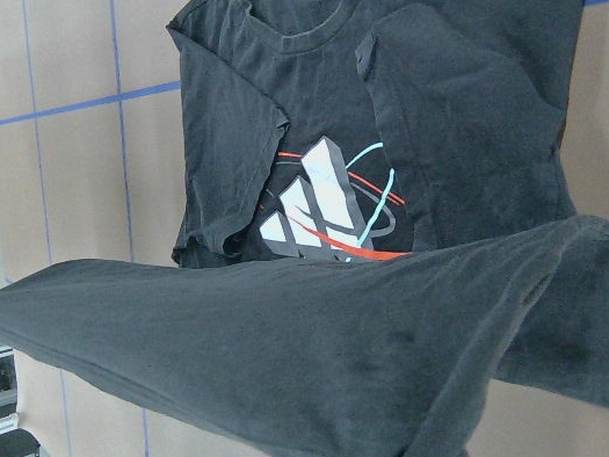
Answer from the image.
What's the distance from my viewpoint to point (72, 174) in centimeters? Roughly is fine. 97cm.
Give me the depth of point (178, 88). Answer in centimeters. Roughly is fine. 66cm.
What's the depth to point (50, 236) in centimeters? Roughly is fine. 111cm.
Guess how far point (572, 215) is from the lens. Answer in centimeters. Roughly is fine. 32cm.
